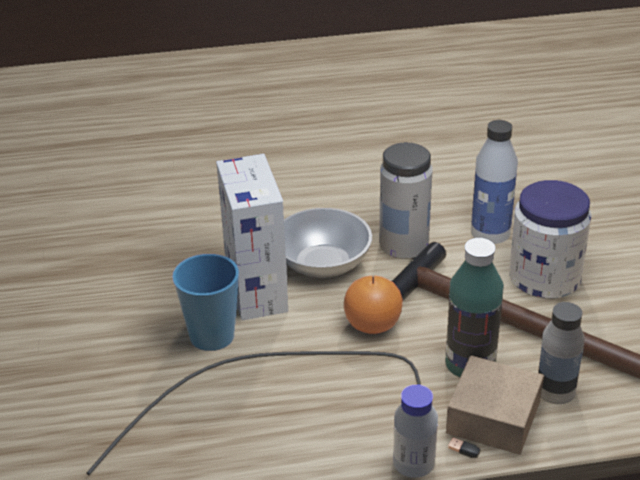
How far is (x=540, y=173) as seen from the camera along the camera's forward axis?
1.530 m

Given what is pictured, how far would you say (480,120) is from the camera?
1.645 metres

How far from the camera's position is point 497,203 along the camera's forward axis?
1367 millimetres

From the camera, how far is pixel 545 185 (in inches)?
51.07

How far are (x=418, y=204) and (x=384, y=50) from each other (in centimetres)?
56.6

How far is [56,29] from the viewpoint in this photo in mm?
3604

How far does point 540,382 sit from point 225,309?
34.7 centimetres

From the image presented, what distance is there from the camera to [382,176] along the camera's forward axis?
1.326 m

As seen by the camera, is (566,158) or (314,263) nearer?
(314,263)

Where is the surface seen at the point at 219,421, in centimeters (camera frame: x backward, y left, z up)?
(-117.1, 10.6, -19.1)

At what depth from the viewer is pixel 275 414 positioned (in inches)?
46.33

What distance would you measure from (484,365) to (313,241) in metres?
0.324

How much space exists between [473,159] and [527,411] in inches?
20.81

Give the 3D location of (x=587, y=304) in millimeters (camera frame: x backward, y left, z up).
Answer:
(-1308, -315, -76)

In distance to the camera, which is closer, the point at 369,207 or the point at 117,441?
the point at 117,441

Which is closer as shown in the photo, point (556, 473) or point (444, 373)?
point (556, 473)

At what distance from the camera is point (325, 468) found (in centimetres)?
111.6
